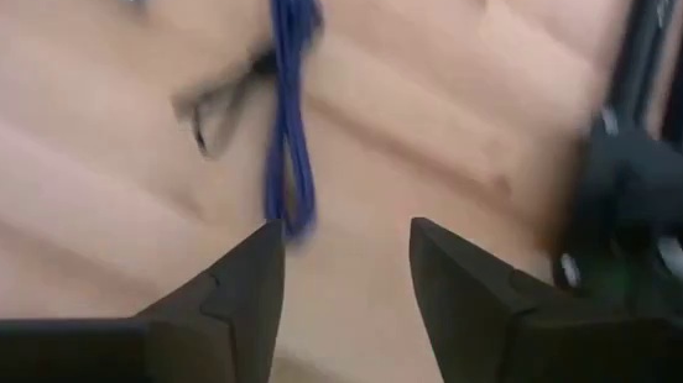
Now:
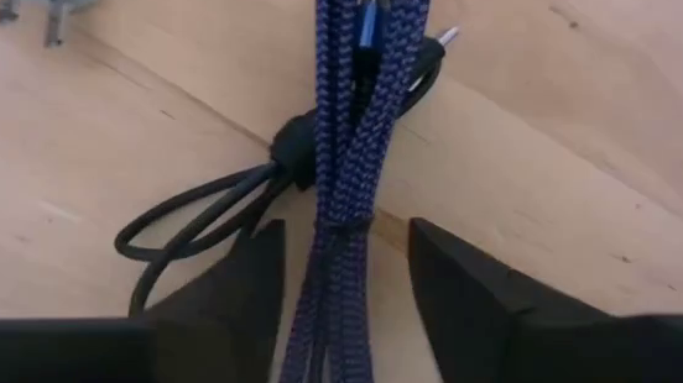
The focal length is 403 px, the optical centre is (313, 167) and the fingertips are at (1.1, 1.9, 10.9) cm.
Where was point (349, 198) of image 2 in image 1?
[288, 69]
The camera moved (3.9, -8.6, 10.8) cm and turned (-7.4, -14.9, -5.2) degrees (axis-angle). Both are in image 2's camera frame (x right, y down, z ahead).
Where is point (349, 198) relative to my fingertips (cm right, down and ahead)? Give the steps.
Same point in image 1: (288, 69)
Lens distortion: small
With the camera's turn undone = (288, 69) rotated by (7.4, 14.9, 5.2) degrees = (407, 12)
Parallax in y = 12 - 198 = -186 px
Pixels from centre = 12 - 167 = -155 px
Depth = (focal length × move down - pixels from centre × move ahead) / parallax = (403 × (-8.6) - (-155) × 10.8) / (-186) = (-3465.8 - (-1674)) / (-186) = -1791.8 / (-186) = 9.6 cm
Right of the camera = (x - centre x) × depth / focal length = (349 - 313) × 9.6 / 403 = 0.9 cm
Down from the camera = (y - centre y) × depth / focal length = (198 - 167) × 9.6 / 403 = 0.7 cm
Offset = (right, down, depth) - fingertips = (0.9, 0.7, 9.6) - (1.1, 1.9, 10.9) = (-0.2, -1.2, -1.3) cm
Between the fingers? maybe
